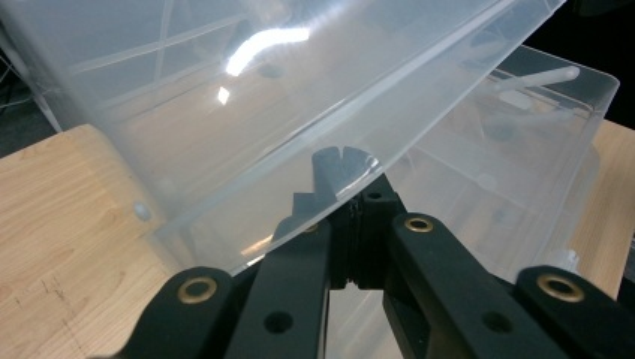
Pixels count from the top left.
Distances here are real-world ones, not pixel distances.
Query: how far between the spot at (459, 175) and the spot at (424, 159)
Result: My estimate is 4.5 centimetres.
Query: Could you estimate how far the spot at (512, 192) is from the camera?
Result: The camera is 37.8 centimetres from the spot at (512, 192).
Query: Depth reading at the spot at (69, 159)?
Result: Roughly 39.4 centimetres.
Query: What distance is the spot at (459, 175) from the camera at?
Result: 39.2 centimetres from the camera.
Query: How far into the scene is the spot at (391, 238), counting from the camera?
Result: I'd say 7.6 centimetres.
